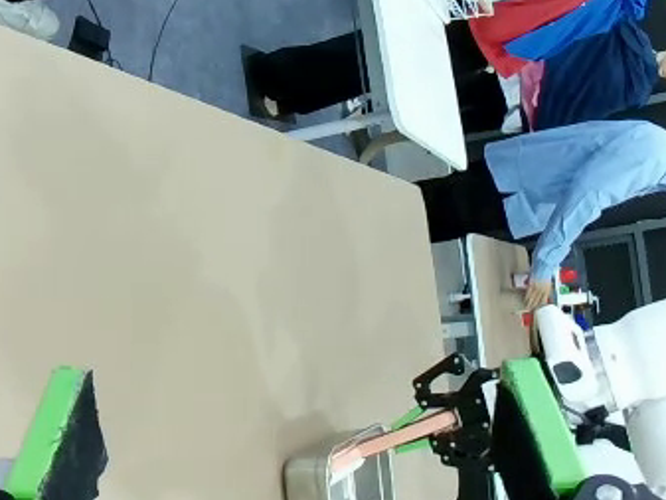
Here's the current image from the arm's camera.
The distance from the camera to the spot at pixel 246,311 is 27 inches.
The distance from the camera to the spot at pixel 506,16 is 77 inches.
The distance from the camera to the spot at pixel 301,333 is 31 inches.
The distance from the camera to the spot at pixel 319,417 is 32 inches.
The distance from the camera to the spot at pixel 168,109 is 24 inches.
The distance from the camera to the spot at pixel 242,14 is 101 inches.
